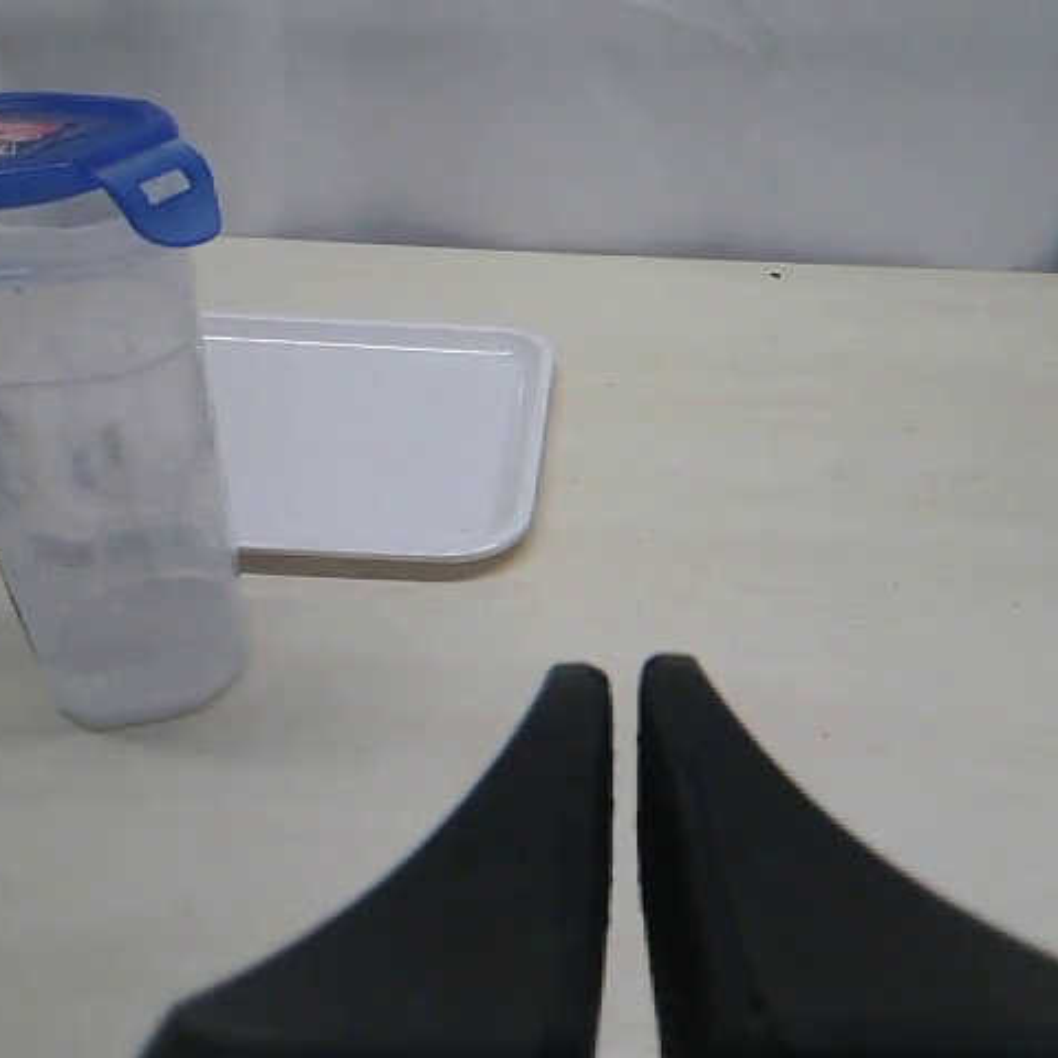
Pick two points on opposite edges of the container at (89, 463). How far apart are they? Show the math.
True span ≈ 19.7 cm
Opposite edges: (42, 93), (77, 721)
Span in pixels = √((77 − 42)² + (721 − 93)²) = 629 px
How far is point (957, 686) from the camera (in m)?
0.40
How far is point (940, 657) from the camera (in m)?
0.41
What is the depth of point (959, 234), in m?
0.74
